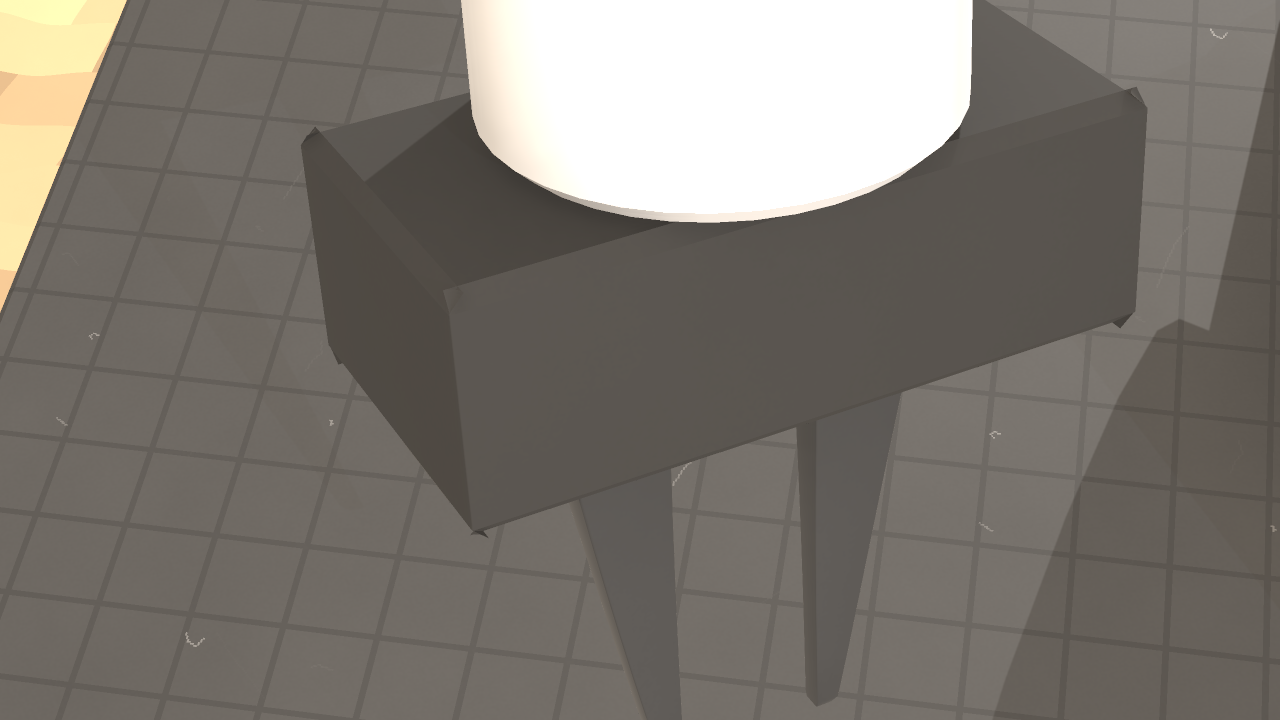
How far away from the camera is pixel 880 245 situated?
33.9 cm

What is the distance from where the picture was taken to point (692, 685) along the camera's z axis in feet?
1.681

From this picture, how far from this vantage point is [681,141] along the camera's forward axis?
315 mm

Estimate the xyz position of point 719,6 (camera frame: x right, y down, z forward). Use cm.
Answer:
(0.9, -4.2, 30.5)

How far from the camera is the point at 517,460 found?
1.077ft

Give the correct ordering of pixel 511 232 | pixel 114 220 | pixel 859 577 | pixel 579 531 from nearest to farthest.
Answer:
1. pixel 511 232
2. pixel 579 531
3. pixel 859 577
4. pixel 114 220

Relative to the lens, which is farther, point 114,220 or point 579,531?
point 114,220

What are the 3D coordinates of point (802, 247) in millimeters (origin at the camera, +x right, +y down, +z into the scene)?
(21, -15, 333)

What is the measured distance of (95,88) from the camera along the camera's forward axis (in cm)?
62.0

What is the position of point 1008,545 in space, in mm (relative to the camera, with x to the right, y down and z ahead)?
(76, 38, 530)

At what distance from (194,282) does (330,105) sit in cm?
6.0

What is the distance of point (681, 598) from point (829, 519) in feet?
0.449

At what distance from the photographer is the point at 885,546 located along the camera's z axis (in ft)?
1.742

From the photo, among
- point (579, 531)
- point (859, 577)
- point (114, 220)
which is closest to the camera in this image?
point (579, 531)

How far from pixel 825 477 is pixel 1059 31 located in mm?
263

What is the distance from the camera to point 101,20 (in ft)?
5.217

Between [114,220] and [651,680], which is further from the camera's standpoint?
[114,220]

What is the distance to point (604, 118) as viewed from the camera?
31.7 centimetres

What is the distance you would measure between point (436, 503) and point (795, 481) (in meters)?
0.076

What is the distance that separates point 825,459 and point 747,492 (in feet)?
0.512

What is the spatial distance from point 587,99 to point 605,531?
79 mm

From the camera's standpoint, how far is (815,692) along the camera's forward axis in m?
0.410

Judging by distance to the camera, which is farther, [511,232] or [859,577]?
[859,577]
